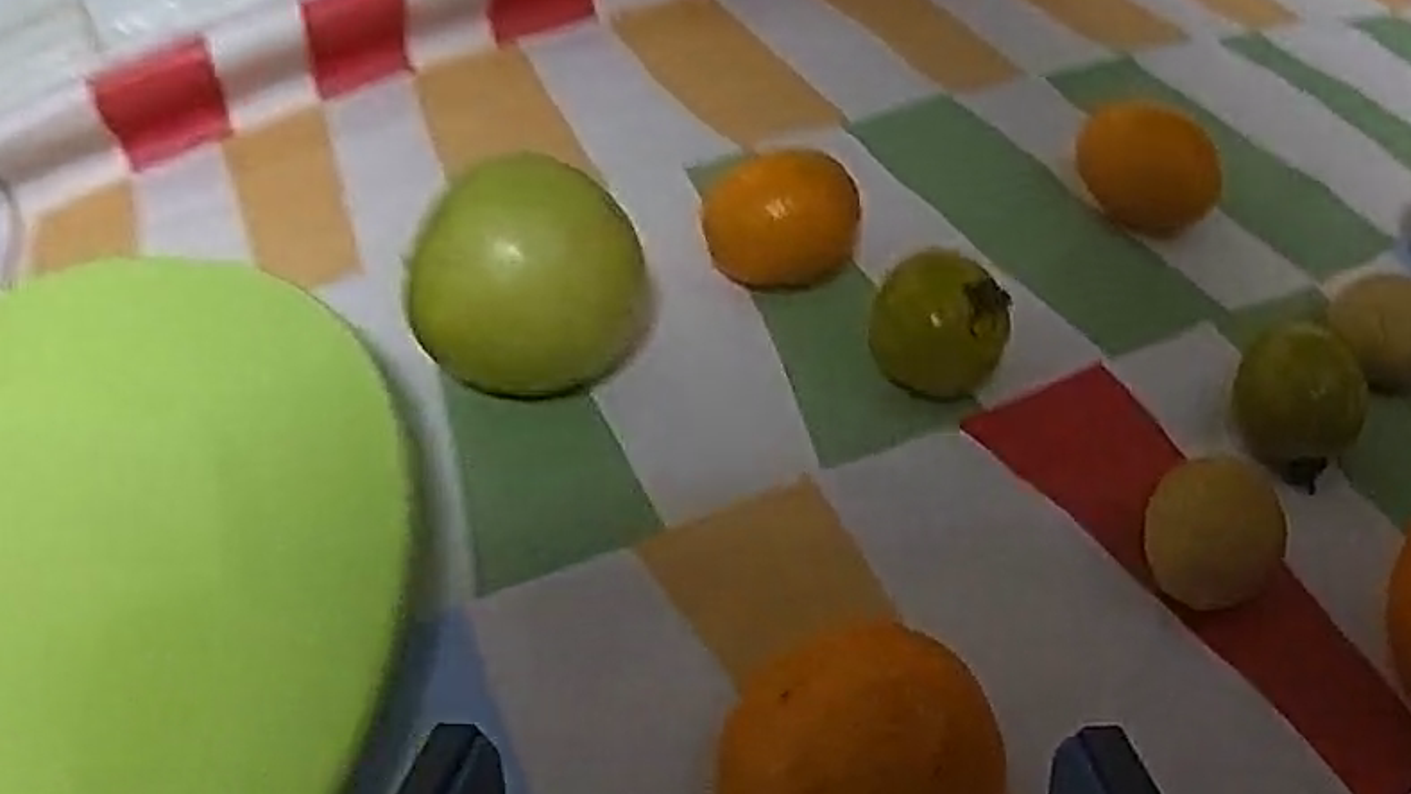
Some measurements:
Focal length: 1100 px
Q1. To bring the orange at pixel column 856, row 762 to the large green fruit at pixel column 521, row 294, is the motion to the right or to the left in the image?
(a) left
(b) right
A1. a

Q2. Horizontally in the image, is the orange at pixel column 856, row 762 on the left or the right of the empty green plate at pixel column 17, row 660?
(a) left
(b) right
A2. b

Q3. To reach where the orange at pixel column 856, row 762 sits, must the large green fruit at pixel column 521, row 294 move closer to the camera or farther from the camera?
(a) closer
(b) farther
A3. a

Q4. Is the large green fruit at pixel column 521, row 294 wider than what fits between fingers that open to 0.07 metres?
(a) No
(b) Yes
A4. a

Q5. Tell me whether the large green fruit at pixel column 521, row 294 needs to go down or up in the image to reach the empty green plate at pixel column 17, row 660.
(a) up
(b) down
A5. b

